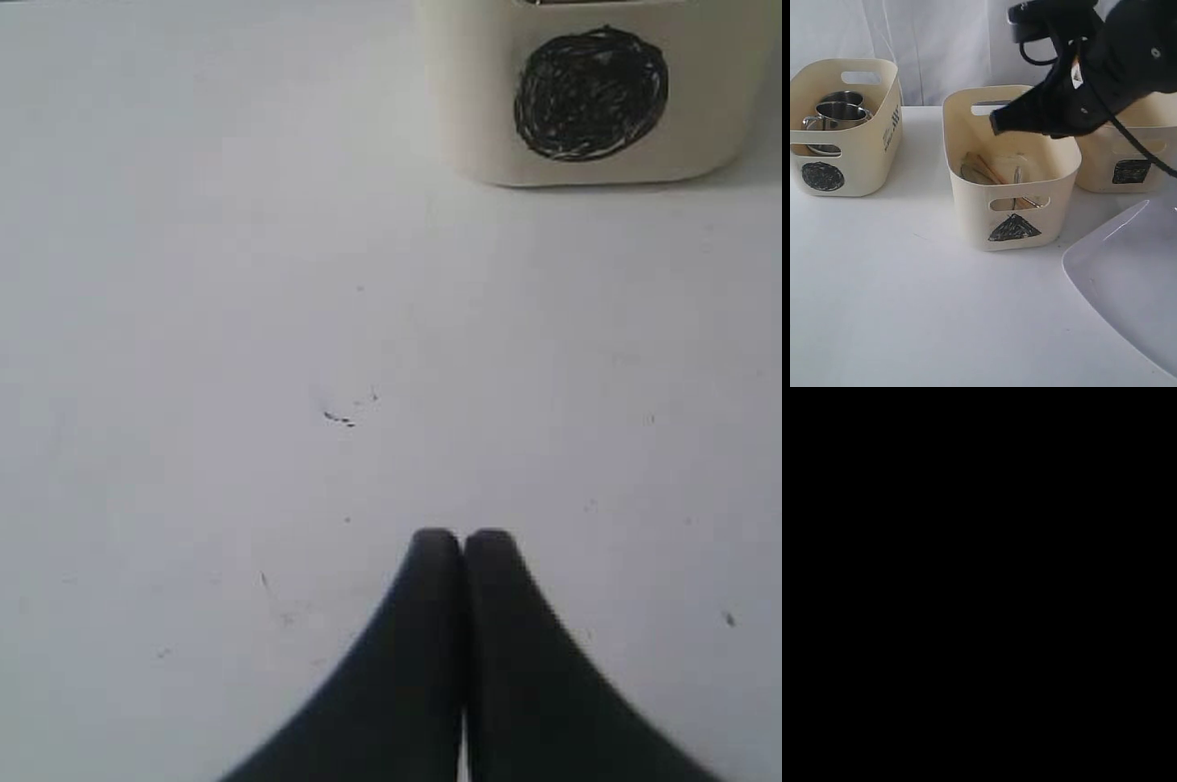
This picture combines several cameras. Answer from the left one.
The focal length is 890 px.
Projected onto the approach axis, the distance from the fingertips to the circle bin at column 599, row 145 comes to 288 mm.
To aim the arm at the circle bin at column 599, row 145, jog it 62 mm to the right and 23 mm up.
